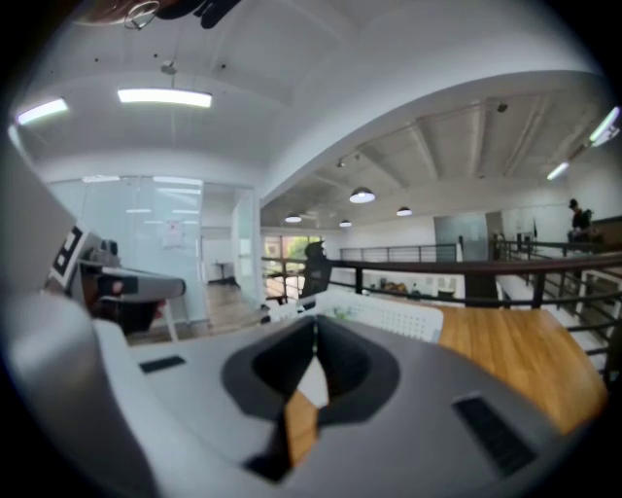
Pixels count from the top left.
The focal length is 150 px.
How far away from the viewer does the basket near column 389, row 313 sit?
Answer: Approximately 0.35 m
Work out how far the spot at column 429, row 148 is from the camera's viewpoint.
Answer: Approximately 3.03 m
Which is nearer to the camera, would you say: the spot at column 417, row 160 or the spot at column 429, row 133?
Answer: The spot at column 429, row 133
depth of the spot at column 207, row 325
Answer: Approximately 1.87 m
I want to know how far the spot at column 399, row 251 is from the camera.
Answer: Approximately 6.20 m
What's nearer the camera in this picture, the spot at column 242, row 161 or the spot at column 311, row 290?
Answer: The spot at column 311, row 290
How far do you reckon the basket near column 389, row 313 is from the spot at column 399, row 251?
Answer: Approximately 6.95 m
